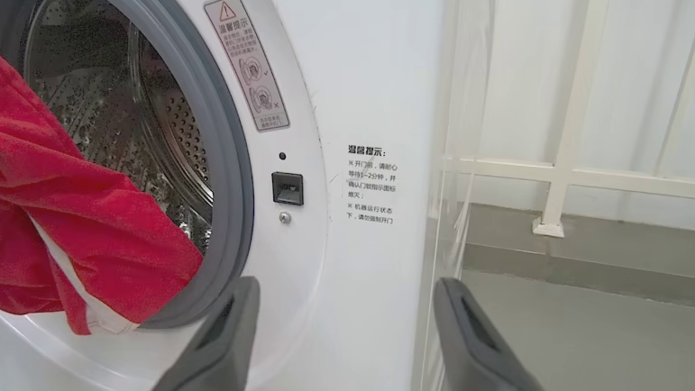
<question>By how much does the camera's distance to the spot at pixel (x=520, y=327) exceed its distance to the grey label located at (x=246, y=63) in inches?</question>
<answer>23.5</answer>
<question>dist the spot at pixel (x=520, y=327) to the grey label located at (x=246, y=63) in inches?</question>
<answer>31.3</answer>
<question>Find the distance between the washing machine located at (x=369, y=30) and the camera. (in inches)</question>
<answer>9.0</answer>
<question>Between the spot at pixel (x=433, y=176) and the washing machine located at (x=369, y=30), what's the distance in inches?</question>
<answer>3.3</answer>
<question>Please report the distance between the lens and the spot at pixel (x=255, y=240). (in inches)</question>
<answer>12.7</answer>
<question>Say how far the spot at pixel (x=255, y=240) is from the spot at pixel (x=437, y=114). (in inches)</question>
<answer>6.4</answer>
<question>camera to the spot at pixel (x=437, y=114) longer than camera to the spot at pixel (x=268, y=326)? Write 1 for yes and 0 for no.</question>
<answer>0</answer>
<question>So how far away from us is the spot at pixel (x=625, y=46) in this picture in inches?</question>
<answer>38.4</answer>
